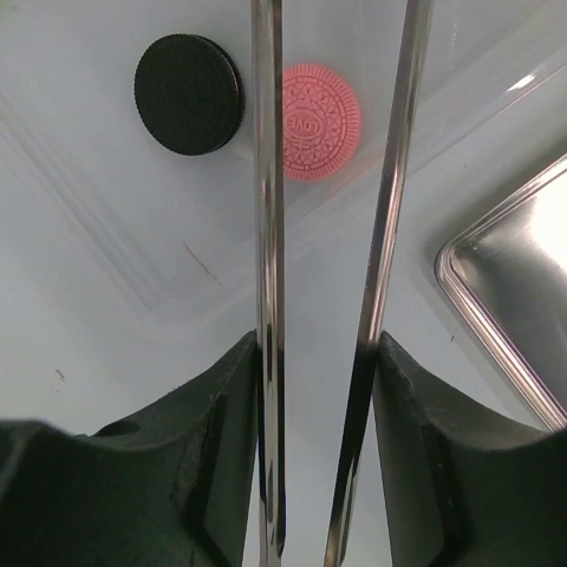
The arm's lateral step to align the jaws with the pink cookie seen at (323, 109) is 2 millimetres to the right.
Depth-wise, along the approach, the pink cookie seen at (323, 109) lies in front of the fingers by 83 millimetres.
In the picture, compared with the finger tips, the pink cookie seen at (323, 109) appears higher.
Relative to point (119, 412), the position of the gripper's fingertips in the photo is higher.
